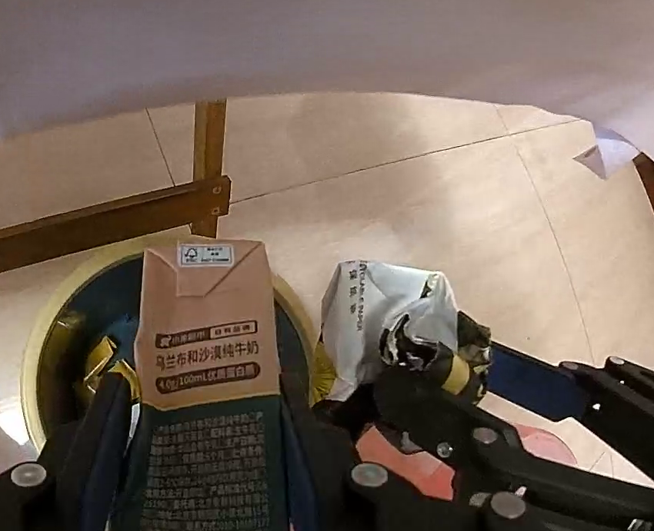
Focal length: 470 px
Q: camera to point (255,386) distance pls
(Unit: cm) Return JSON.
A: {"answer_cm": 11.1}
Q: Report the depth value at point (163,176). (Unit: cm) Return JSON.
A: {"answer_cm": 63.2}
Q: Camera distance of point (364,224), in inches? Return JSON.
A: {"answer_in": 28.7}
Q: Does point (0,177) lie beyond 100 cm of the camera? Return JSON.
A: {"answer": false}
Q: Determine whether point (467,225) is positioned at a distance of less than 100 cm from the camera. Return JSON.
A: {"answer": true}
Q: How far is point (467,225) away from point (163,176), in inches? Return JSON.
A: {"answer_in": 20.9}
